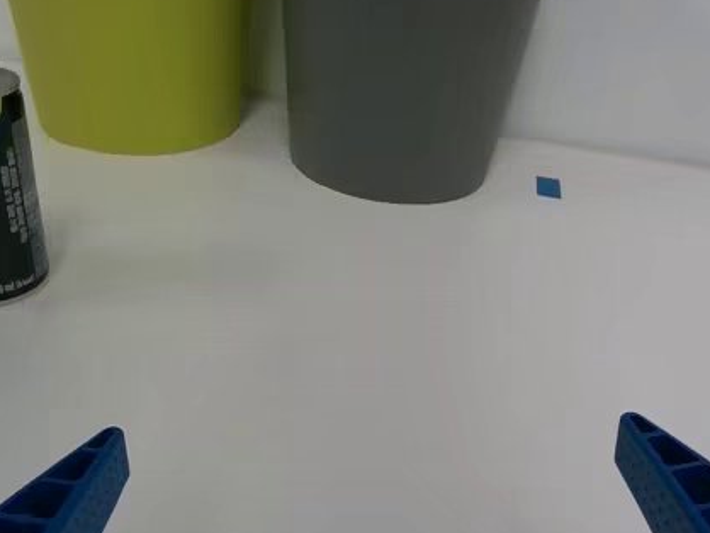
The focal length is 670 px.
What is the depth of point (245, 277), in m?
0.369
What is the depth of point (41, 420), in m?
0.264
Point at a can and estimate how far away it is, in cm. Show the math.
Pixel: (2, 187)
Edges: (8, 70), (8, 299)
Apparent size = 299 - 70 = 229 px
Physical size ≈ 10.7 cm
Distance = focal length × physical size / apparent size = 670 × 10.7 / 229 = 31.3 cm
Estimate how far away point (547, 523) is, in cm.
24.8
